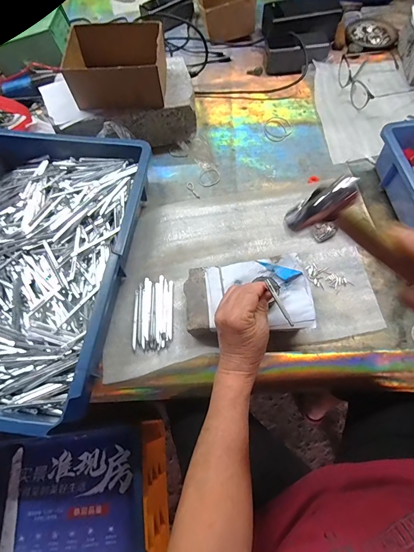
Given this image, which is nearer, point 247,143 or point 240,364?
point 240,364

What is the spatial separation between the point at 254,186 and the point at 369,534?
46.7 cm

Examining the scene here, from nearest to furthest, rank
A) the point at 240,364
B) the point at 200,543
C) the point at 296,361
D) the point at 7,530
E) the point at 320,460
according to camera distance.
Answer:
the point at 200,543 → the point at 240,364 → the point at 296,361 → the point at 7,530 → the point at 320,460

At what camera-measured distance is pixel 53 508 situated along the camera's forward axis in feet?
1.836

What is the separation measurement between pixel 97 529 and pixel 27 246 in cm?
51.0

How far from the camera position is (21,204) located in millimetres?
477

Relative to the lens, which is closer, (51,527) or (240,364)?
(240,364)

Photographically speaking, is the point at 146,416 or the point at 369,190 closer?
the point at 369,190

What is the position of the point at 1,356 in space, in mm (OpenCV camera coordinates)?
(-264, 104, 392)

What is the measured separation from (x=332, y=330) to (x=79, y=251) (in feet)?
1.247

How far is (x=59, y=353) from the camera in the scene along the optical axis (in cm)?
39.7

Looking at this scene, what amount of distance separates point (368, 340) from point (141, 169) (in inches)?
16.23

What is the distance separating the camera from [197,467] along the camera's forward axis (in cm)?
30.3

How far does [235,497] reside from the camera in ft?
0.923

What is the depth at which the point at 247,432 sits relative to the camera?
322 millimetres

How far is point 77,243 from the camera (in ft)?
1.468

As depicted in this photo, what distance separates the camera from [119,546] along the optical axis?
530 mm

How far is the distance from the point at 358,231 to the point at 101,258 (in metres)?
0.357

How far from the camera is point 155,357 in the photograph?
0.418 meters

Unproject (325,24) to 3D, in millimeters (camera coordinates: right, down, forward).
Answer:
(240, -508, 617)

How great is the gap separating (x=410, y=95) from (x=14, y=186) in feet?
2.395

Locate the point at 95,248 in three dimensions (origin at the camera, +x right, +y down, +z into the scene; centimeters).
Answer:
(-16.5, -4.1, 45.3)

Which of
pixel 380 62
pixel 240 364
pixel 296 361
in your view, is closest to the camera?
pixel 240 364
